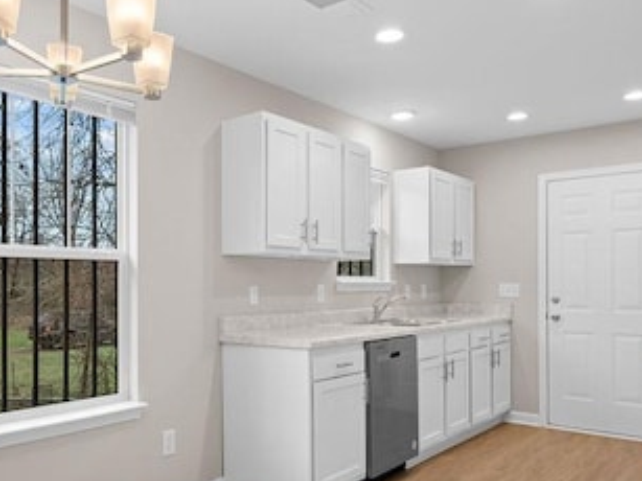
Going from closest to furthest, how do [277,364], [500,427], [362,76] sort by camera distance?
1. [277,364]
2. [362,76]
3. [500,427]

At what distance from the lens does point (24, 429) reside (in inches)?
99.4

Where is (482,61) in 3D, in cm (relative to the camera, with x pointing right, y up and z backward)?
(92, 104, -404)

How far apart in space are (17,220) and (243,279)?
145cm

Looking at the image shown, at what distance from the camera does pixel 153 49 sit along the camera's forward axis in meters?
1.91

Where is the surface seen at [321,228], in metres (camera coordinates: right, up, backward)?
(-0.02, 0.06, -4.02)

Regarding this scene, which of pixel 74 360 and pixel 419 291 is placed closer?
pixel 74 360

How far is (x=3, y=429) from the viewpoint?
8.14 ft

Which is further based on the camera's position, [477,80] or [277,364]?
[477,80]

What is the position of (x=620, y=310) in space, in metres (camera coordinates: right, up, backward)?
(2.36, -0.59, -5.37)

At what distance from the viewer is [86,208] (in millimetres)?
3102

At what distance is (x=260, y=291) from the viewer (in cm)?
397

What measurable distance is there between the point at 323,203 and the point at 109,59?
2472mm

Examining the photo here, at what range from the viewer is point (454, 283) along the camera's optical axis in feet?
20.4

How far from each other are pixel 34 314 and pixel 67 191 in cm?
64

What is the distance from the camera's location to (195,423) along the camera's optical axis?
3405 mm

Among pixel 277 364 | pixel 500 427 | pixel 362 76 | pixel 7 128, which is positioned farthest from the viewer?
pixel 500 427

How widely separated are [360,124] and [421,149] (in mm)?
1096

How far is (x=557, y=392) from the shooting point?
18.2 feet

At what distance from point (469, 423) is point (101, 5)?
3.87m

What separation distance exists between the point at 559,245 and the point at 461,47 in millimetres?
2523

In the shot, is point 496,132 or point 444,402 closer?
point 444,402

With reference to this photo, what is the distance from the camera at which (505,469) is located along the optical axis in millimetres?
4260
